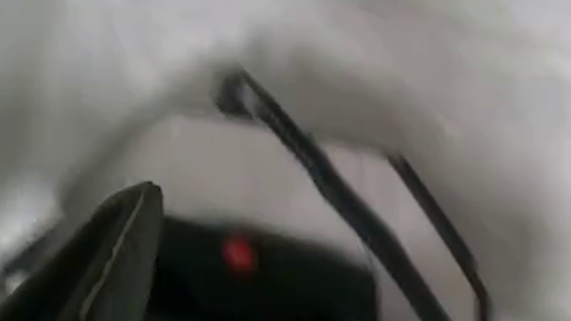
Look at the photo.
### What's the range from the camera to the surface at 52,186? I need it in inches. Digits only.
37.6

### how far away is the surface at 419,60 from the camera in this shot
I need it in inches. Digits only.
30.9

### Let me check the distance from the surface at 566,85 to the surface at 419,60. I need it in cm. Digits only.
18.1

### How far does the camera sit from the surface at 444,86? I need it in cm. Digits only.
77.1

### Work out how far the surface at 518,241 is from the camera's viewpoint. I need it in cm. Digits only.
72.2

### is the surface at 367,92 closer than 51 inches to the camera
yes

